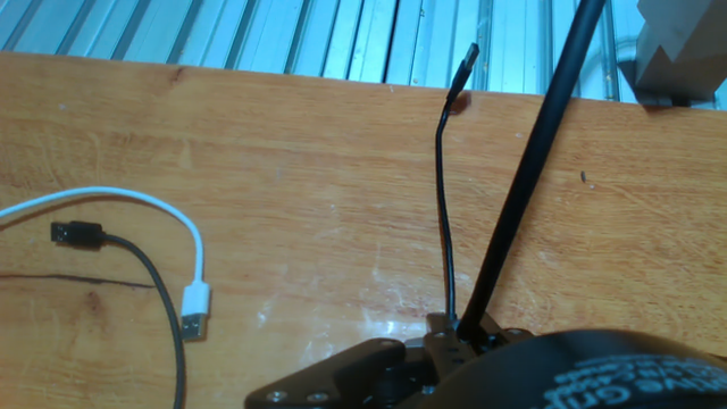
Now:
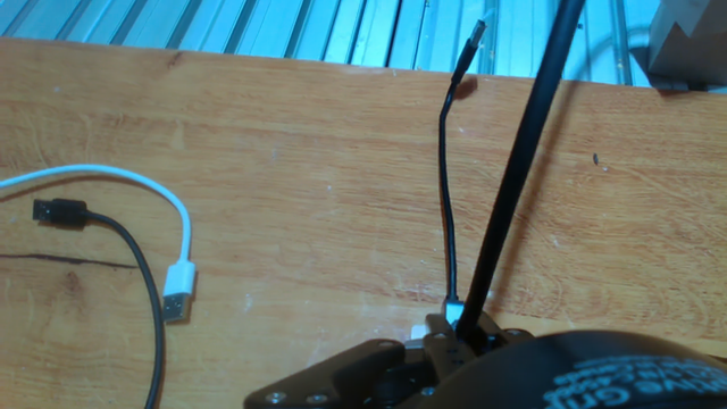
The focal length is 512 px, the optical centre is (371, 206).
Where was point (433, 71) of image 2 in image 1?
[429, 86]
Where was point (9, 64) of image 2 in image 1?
[13, 79]
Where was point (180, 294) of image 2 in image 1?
[196, 315]
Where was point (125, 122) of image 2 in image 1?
[133, 140]
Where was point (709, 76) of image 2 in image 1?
[692, 91]
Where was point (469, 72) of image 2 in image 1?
[464, 89]
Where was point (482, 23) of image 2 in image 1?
[476, 46]
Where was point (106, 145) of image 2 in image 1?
[116, 165]
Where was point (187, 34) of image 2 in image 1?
[188, 47]
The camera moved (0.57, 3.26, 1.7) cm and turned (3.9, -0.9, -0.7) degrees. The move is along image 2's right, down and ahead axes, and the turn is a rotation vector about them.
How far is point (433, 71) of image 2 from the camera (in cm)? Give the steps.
Match in image 1: (429, 86)
Lens distortion: small
Corrected for the turn = (429, 86) rotated by (-3.9, 0.9, 0.7) degrees = (438, 123)
Disparity in y = 123 - 71 = 52 px
Pixels from centre = 123 - 206 = -83 px
Depth = (focal length * move down - pixels from centre * move ahead) / disparity = (512 * 3.26 - (-83) * 1.7) / 52 = (1669.12 - (-141.1)) / 52 = 1810.22 / 52 = 34.8 cm
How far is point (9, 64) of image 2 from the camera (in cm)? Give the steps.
Match in image 1: (13, 79)
Lens distortion: small
Corrected for the turn = (13, 79) rotated by (-3.9, 0.9, 0.7) degrees = (31, 112)
Disparity in y = 112 - 64 = 48 px
Pixels from centre = 112 - 206 = -94 px
Depth = (focal length * move down - pixels from centre * move ahead) / disparity = (512 * 3.26 - (-94) * 1.7) / 48 = (1669.12 - (-159.8)) / 48 = 1828.92 / 48 = 38.1 cm
